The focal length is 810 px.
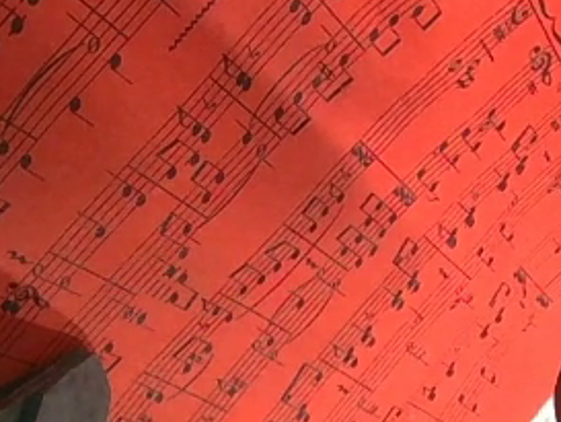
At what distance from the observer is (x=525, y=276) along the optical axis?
202mm

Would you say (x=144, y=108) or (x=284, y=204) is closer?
(x=144, y=108)

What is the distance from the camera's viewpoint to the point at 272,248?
15.6 centimetres

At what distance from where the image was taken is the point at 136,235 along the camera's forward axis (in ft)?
0.456

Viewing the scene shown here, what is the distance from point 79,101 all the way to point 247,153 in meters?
0.030

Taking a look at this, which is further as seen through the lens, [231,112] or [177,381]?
[177,381]

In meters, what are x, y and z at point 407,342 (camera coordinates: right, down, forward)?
(0.031, 0.032, 0.192)

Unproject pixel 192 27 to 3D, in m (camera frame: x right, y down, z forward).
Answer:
(-0.013, -0.027, 0.124)

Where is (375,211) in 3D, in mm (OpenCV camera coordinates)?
(19, 0, 164)

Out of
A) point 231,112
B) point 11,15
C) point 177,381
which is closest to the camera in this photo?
point 11,15

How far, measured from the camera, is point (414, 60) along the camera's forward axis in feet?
0.481

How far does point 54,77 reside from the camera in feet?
0.390

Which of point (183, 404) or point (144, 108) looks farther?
point (183, 404)

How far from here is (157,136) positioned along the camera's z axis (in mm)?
131

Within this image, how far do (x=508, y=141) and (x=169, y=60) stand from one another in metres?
0.080

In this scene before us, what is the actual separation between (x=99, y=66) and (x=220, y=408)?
0.273ft

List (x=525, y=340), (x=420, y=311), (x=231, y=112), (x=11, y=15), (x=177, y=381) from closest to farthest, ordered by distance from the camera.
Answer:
1. (x=11, y=15)
2. (x=231, y=112)
3. (x=177, y=381)
4. (x=420, y=311)
5. (x=525, y=340)

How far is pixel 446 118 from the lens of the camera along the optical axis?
159 mm

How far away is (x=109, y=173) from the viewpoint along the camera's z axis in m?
0.131

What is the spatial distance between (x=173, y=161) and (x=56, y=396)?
0.135 feet

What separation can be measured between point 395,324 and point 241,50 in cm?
8.4

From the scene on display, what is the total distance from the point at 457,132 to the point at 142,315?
71mm

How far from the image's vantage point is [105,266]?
0.458 ft
